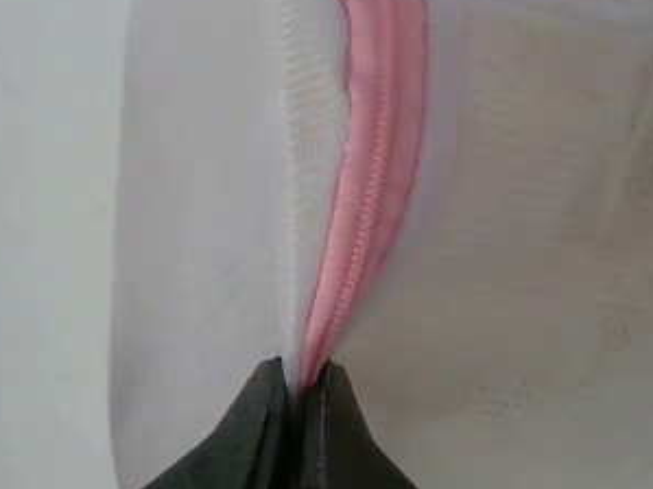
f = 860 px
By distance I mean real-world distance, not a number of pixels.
distance from pixel (477, 215) to pixel (25, 90) is roughly 36 cm
The camera sees pixel (25, 90) at a depth of 44 cm.
Measured point to point, pixel (649, 206) and pixel (440, 44) are 6 cm apart.
From the lens, pixel (586, 175) is about 15 cm away.
In camera coordinates, pixel (477, 215) has a depth of 14 cm.
The distance between the lens and pixel (440, 44) is 12 cm.
The distance from the camera to pixel (649, 206) comes out to 16 cm.
Between pixel (555, 64) and pixel (383, 49), the one lying at greater depth is pixel (555, 64).
